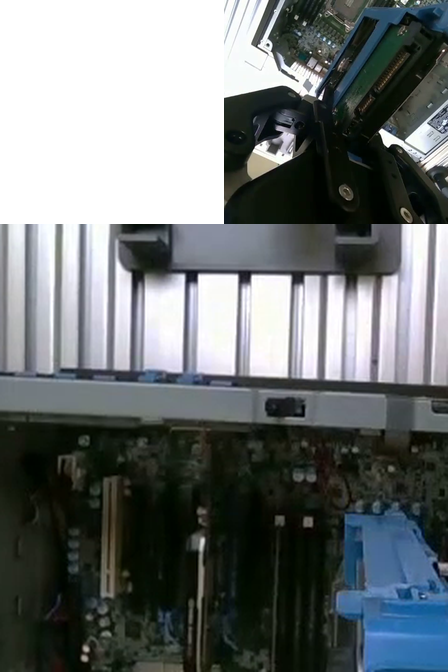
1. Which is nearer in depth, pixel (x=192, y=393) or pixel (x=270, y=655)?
pixel (x=192, y=393)
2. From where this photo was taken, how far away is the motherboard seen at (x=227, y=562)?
48 cm
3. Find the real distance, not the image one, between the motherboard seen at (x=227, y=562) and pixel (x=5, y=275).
27 cm
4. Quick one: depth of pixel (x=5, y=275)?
52 cm
